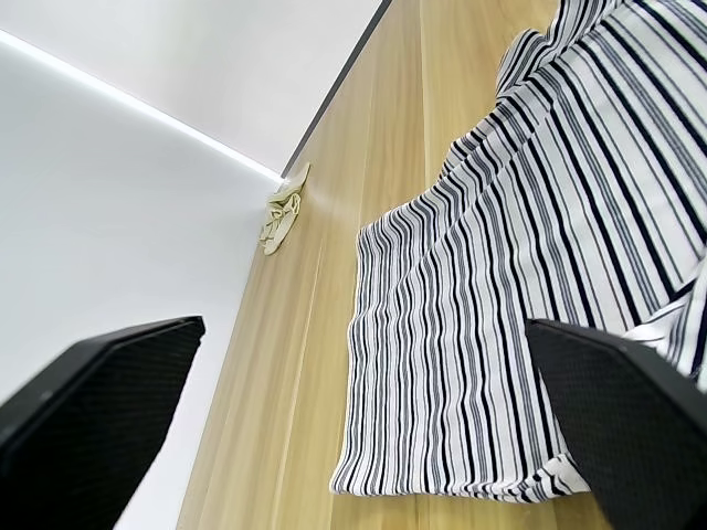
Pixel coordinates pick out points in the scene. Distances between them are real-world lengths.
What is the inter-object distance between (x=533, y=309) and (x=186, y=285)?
81.0cm

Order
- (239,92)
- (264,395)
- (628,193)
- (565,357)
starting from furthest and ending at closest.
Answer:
(239,92) > (264,395) > (628,193) > (565,357)

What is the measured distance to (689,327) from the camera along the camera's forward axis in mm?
142

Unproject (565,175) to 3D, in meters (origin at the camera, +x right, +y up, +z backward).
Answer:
(0.135, 0.075, -0.220)

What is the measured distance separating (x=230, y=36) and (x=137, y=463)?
98.2cm

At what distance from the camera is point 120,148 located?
826mm

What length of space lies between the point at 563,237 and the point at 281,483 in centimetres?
38.0

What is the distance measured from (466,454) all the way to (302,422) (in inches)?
9.33

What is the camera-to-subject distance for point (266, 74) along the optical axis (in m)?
0.846

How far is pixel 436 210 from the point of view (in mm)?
318

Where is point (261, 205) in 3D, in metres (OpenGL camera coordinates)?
(-0.300, 0.254, -1.016)

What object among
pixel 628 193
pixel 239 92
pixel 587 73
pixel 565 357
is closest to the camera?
pixel 565 357

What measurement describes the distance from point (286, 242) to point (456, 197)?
0.502m

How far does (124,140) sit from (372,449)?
0.961 metres

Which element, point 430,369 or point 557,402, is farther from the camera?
point 430,369

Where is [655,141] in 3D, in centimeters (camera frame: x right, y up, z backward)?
(16.1, 8.0, -18.1)

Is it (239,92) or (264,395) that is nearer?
(264,395)

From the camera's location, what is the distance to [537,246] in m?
0.218

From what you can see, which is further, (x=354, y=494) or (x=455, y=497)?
(x=354, y=494)

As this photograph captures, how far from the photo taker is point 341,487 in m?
0.286

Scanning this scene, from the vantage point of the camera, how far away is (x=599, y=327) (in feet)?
0.567

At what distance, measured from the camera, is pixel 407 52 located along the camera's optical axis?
0.534 metres

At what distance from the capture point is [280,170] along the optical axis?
1073mm
